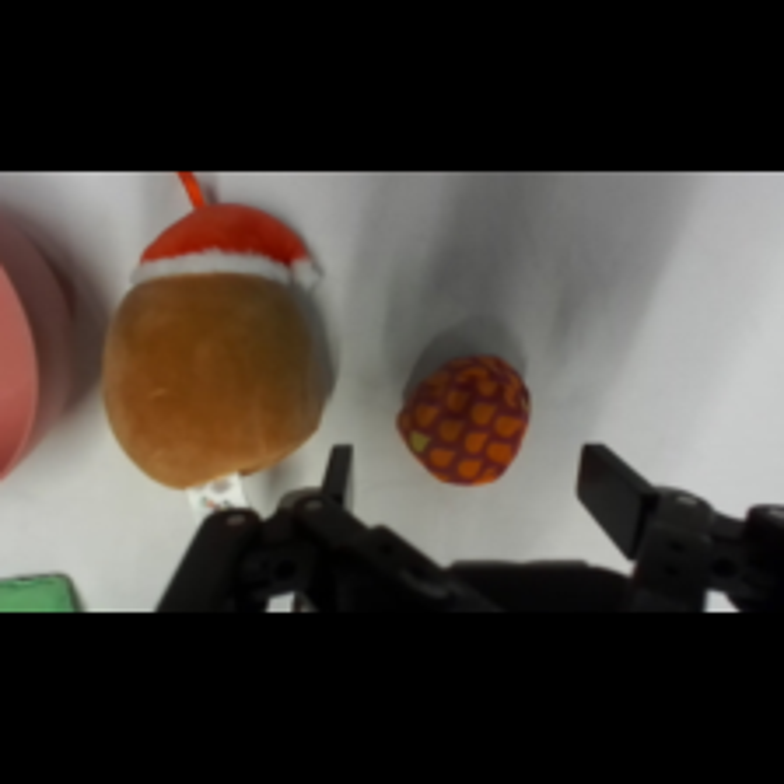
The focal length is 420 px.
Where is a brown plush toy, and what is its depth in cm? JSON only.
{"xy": [211, 369], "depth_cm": 16.7}
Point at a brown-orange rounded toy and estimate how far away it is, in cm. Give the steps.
Position in the image: (467, 421)
Edges: (425, 467), (516, 375)
Apparent size = √((516 - 425)² + (467 - 375)²) = 129 px
Physical size ≈ 6.3 cm
Depth = focal length · physical size / apparent size = 420 · 6.3 / 129 = 20.5 cm
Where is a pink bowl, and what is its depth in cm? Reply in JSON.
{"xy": [36, 323], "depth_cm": 18.0}
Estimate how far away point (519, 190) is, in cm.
21.7
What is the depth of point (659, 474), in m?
0.262
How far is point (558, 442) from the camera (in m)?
0.256
